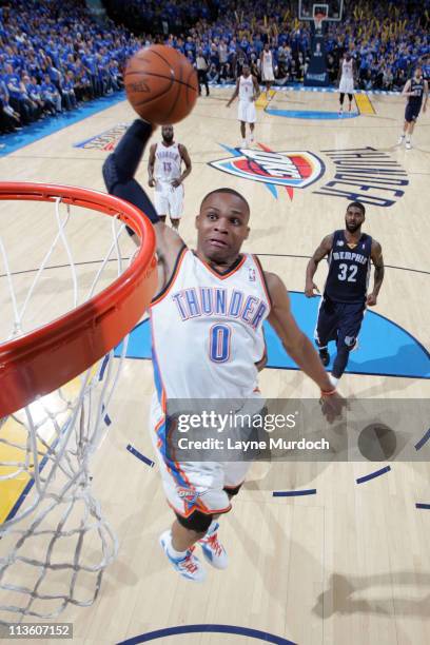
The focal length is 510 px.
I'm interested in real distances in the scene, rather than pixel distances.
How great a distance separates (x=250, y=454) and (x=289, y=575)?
82 centimetres

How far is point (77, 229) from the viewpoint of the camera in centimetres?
673

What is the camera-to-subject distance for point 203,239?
6.94 feet

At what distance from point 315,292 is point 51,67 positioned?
12.3 m

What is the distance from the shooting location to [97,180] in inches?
337

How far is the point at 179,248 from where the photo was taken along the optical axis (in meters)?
2.16

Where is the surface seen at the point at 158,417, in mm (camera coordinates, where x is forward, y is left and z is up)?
(2186, 242, -409)

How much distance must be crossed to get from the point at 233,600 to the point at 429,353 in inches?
109

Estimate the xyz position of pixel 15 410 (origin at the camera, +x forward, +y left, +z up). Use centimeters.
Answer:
(131, 51, -23)

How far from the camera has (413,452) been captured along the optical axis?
11.2ft

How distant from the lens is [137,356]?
4.37 metres

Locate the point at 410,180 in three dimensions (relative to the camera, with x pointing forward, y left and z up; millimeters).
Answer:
(8836, -3389, 2457)

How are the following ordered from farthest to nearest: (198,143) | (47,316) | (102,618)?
(198,143) > (47,316) > (102,618)

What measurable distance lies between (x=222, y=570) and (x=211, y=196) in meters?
1.92

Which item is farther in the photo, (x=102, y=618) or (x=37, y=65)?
(x=37, y=65)

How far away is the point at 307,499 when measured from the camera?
3.10m

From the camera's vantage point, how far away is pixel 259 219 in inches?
281

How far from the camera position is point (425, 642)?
2371mm

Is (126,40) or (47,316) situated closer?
(47,316)

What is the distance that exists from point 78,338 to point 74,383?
246cm

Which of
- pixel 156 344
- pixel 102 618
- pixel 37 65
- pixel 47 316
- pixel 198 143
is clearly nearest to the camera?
pixel 156 344

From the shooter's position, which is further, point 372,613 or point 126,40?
point 126,40

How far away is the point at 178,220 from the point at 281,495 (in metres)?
3.88
